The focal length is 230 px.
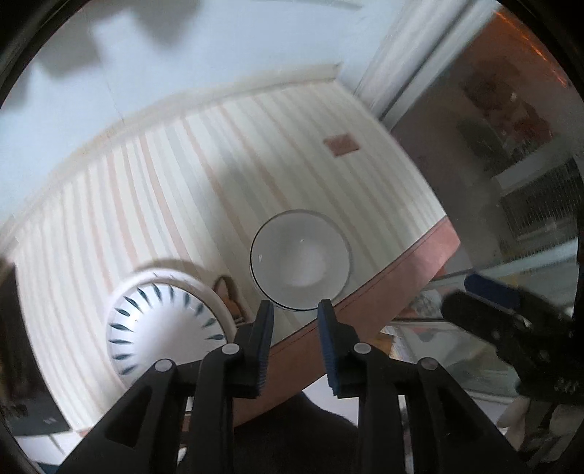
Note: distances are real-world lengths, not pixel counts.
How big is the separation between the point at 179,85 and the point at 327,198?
362mm

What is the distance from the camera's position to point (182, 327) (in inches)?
10.53

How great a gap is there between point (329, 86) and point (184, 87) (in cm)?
36.5

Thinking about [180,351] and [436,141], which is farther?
[436,141]

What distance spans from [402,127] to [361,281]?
46.1 centimetres

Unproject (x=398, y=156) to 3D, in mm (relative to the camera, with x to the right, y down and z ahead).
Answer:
(245, -216, 458)

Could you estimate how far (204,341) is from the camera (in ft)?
0.862

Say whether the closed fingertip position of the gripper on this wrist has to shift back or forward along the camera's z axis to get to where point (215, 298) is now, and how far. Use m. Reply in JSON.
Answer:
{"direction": "forward", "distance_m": 0.137}

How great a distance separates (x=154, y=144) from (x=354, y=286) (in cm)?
45.3

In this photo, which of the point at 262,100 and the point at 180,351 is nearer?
the point at 180,351

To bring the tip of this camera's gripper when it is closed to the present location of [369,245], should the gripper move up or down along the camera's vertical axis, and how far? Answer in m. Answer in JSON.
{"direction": "up", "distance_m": 0.039}

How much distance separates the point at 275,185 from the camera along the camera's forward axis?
0.369 m

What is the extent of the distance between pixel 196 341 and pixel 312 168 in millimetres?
344

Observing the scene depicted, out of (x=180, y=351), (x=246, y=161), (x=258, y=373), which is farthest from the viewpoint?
(x=246, y=161)

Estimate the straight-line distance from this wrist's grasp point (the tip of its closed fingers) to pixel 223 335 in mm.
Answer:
172

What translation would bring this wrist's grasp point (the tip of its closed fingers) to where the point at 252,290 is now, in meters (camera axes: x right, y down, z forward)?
(-0.062, 0.027, 0.192)

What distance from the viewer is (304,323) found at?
0.328 metres

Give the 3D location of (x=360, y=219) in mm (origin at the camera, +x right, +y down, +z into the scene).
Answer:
(120, -52, 391)

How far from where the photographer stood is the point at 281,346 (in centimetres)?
31.1

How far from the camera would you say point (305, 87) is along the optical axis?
0.454m

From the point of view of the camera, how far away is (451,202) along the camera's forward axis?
1.770 ft

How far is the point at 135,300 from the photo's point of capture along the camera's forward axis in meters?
0.248

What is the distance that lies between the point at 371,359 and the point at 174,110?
49.5 centimetres

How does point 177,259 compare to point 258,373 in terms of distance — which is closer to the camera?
point 258,373

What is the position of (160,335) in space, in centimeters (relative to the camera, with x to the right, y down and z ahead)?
(-19.4, 12.8, 26.6)

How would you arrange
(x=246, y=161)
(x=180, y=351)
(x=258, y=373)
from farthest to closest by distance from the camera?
(x=246, y=161), (x=180, y=351), (x=258, y=373)

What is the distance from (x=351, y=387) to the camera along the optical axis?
0.064m
